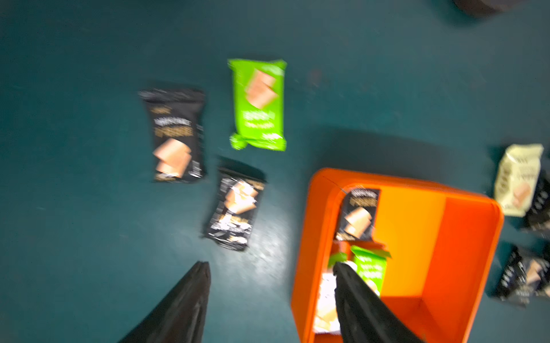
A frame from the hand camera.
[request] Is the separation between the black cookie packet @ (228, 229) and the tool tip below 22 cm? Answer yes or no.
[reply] yes
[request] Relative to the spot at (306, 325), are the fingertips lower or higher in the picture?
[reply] higher
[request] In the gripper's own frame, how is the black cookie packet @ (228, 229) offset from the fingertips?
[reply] left: 4.5 cm, down: 5.2 cm, forward: 8.5 cm
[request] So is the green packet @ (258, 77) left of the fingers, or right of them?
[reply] left
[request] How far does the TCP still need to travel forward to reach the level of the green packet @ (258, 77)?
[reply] approx. 13.4 cm
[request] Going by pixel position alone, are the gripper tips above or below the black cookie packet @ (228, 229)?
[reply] below
